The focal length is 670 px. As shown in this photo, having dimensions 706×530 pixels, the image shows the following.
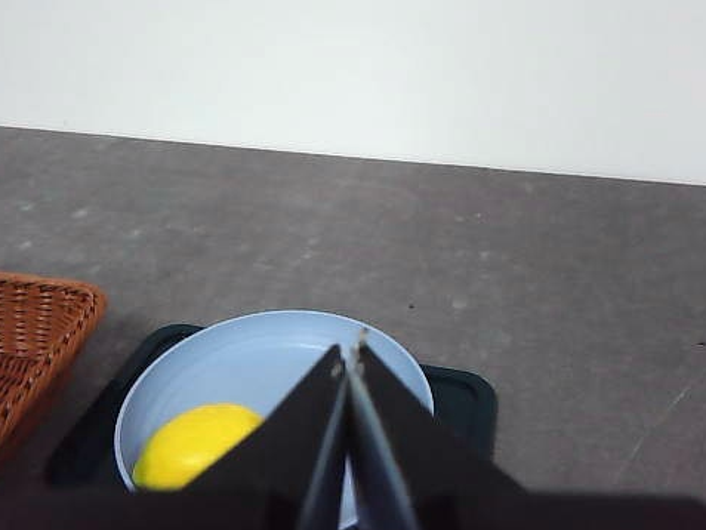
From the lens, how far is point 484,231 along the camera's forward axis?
0.661 m

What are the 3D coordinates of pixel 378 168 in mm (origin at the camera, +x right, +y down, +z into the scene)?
(30, -115, 783)

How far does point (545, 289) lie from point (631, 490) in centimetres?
20.5

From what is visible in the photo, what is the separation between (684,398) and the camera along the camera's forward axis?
1.552ft

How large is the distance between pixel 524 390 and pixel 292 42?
1.585ft

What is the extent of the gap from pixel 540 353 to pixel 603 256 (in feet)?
0.523

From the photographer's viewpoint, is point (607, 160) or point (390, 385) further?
point (607, 160)

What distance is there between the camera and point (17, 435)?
411 mm

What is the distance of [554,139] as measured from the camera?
0.752 m

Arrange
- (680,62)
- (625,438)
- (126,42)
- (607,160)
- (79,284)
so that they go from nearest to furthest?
(625,438) → (79,284) → (680,62) → (607,160) → (126,42)

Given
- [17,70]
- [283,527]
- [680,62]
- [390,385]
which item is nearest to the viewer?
[283,527]

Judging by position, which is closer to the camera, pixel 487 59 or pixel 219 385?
pixel 219 385

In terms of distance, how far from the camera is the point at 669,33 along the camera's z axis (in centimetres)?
66.8

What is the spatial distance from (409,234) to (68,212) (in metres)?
0.358

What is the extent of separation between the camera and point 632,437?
1.463 feet

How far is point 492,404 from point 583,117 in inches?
16.05

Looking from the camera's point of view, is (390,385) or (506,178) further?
(506,178)

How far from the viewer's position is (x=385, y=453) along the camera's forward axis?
9.0 centimetres

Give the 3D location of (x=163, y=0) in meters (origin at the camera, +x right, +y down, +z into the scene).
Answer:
(-0.221, -0.308, 0.765)

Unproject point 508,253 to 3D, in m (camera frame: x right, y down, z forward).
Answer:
(0.146, -0.011, 0.630)

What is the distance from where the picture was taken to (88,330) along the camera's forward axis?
1.476 ft

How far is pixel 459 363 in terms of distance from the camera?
0.505m

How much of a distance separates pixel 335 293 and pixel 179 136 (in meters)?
0.395
